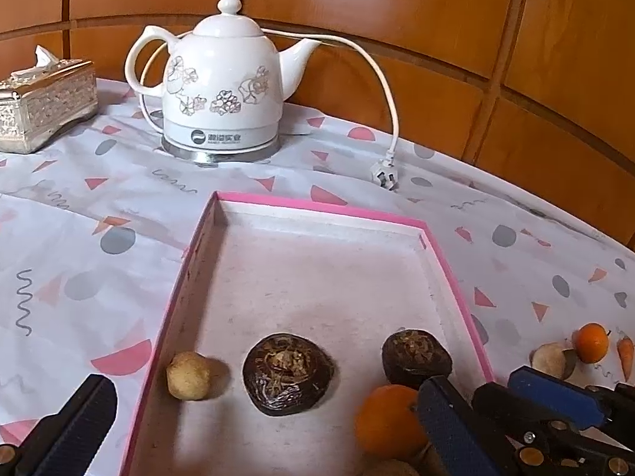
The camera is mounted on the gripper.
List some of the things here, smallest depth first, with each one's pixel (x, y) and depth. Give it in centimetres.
- orange fruit: [387, 425]; 14.8 cm
- dark eggplant piece: [284, 373]; 17.1 cm
- dark eggplant piece: [409, 357]; 19.0 cm
- white power plug: [383, 172]; 38.7 cm

